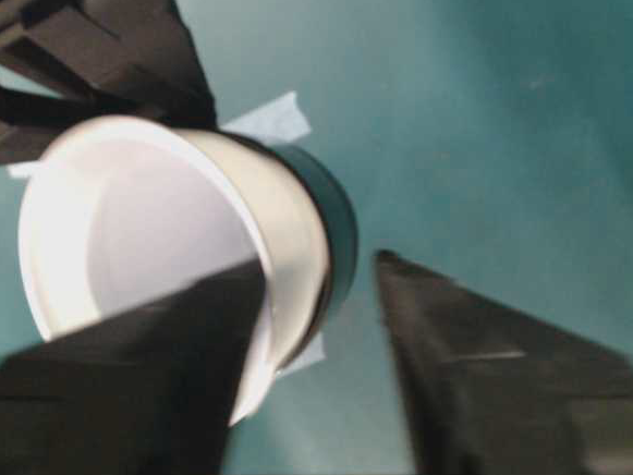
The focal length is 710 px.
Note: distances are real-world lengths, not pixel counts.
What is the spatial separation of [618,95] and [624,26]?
2.6 cm

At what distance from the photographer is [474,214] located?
28.4cm

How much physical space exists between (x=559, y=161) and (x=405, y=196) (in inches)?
2.41

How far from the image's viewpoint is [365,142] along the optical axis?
28.9 centimetres

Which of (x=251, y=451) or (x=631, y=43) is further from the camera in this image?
(x=251, y=451)

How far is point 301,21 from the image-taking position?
0.289m

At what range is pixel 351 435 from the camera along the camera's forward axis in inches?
11.80

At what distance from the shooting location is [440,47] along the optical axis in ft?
0.922

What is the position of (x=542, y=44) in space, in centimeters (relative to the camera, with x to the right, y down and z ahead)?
(8.7, -7.5, 27.5)

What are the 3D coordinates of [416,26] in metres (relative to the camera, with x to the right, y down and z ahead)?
(0.040, -0.084, 0.282)

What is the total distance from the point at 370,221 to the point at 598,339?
102mm

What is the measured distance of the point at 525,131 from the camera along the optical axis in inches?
10.96

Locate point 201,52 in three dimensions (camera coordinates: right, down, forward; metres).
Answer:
(-0.048, -0.077, 0.297)

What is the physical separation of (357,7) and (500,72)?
0.062 metres

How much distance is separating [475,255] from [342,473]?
109 millimetres

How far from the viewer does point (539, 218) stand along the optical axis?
0.920 feet

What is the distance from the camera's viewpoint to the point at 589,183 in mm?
276

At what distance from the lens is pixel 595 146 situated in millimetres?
275

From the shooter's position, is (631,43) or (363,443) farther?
(363,443)

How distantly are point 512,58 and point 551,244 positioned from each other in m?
0.075
